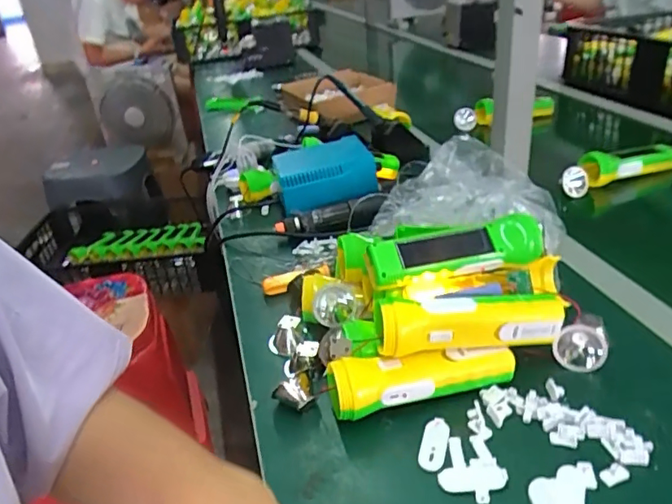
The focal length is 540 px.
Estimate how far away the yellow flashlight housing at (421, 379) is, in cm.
46.9
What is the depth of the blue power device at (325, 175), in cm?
79.4
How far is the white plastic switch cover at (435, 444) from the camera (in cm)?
43.4
